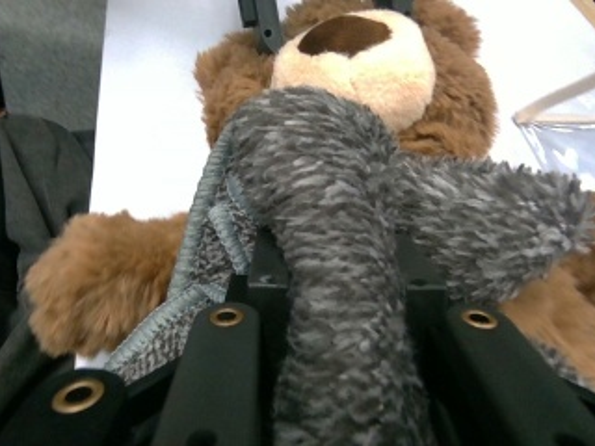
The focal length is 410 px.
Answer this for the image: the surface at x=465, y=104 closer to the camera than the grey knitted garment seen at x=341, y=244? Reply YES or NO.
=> NO.
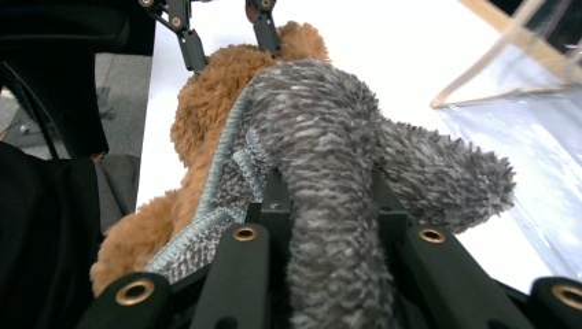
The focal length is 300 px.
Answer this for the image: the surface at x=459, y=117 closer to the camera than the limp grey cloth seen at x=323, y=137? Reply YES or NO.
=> NO.
